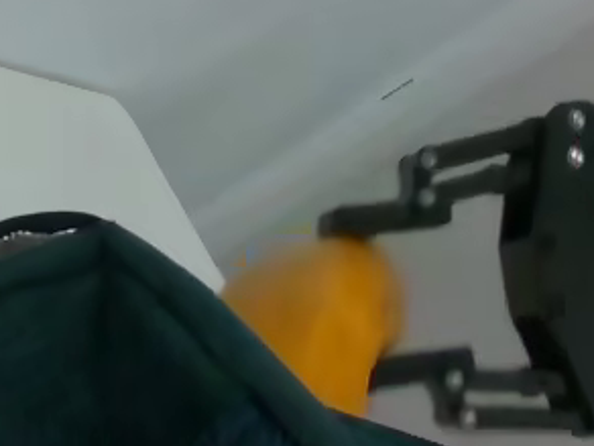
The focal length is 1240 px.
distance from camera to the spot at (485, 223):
62.7 in
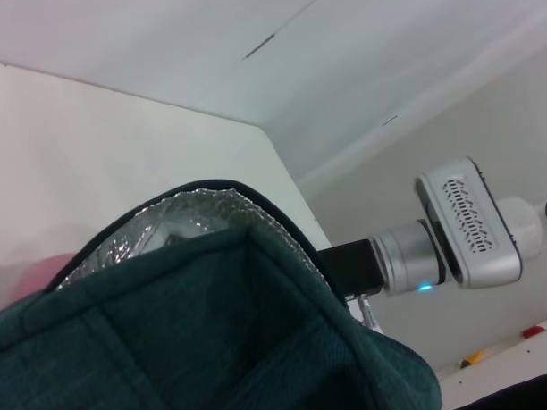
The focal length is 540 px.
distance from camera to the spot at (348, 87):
36.0 in
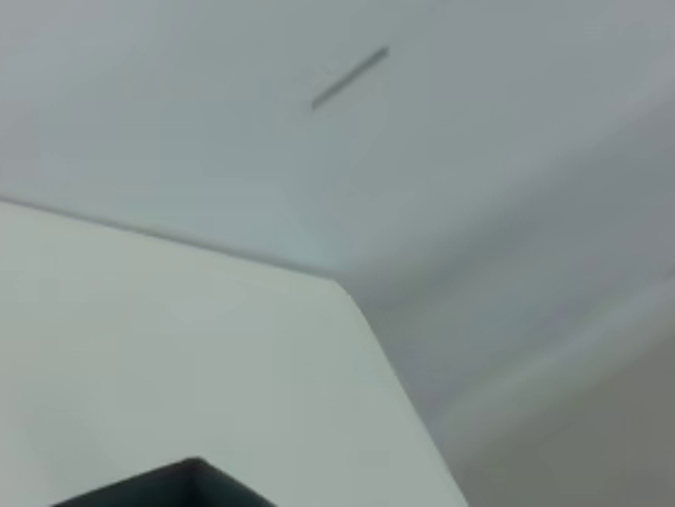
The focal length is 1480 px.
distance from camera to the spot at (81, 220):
25.9 in
